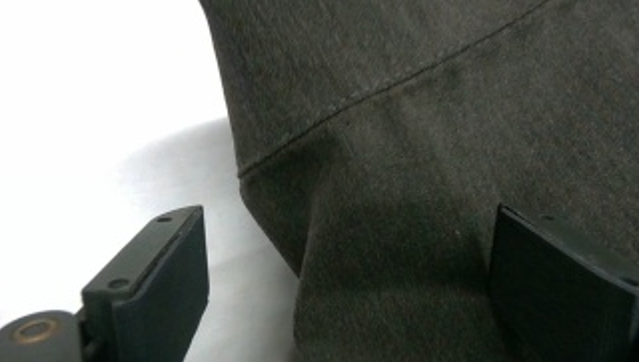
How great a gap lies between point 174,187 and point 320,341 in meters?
0.081

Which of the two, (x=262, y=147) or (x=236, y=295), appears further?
(x=236, y=295)

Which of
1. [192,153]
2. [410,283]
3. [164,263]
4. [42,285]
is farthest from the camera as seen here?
[192,153]

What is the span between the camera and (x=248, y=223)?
15.8cm

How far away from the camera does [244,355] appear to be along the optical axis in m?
0.145

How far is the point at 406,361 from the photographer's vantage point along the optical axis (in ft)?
0.313

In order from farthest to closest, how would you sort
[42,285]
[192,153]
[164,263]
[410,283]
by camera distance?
1. [192,153]
2. [42,285]
3. [410,283]
4. [164,263]

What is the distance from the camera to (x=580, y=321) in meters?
0.074

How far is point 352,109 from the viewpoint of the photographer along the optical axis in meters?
0.105

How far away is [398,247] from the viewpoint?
3.90 inches

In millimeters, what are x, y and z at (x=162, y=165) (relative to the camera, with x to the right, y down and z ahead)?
(-55, -5, 151)

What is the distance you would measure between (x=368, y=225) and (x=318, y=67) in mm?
42

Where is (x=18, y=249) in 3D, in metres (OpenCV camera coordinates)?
(-0.090, 0.020, 0.127)

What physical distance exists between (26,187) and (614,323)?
0.153 m

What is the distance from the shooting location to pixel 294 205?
0.362 ft

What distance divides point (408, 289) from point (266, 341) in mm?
69

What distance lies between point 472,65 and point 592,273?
7.5 cm

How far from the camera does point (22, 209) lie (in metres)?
0.131

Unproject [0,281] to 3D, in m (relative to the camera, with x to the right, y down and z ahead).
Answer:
(-0.093, 0.029, 0.123)

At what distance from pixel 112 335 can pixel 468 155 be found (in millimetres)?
92

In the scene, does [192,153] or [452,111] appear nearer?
[452,111]

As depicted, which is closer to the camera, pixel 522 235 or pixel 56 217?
pixel 522 235

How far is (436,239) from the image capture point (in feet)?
0.331
